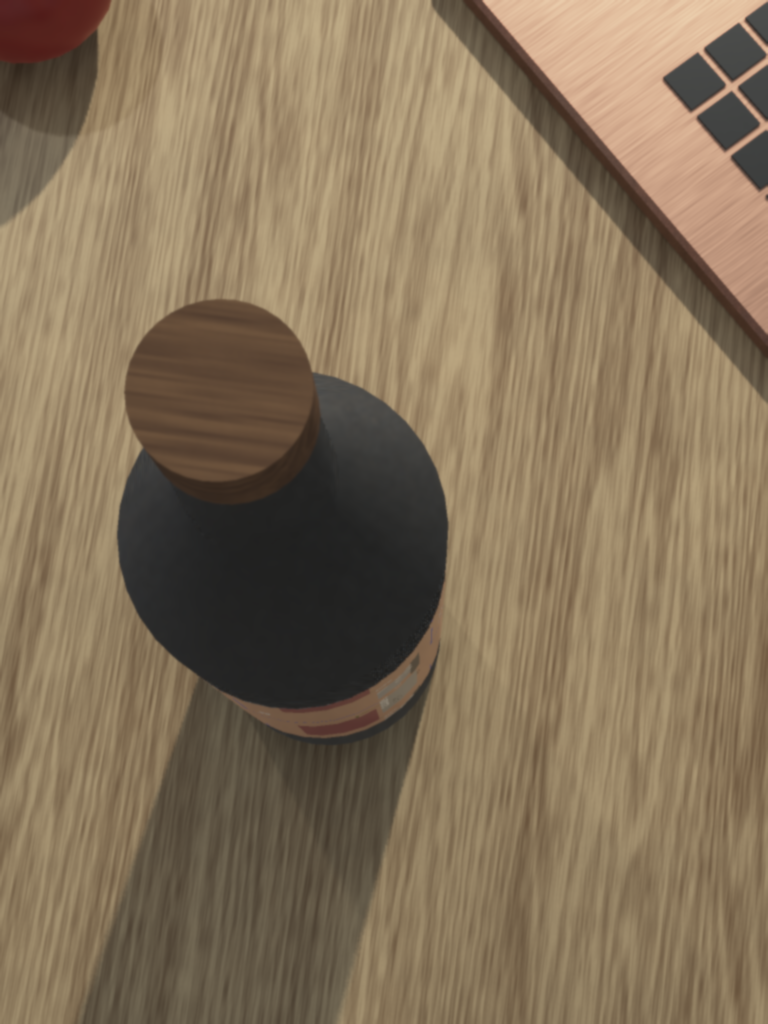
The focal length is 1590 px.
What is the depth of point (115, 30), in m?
0.594
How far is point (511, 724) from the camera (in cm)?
53.8
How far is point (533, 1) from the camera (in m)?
0.579
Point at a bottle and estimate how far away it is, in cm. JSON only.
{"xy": [280, 527], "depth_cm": 29.1}
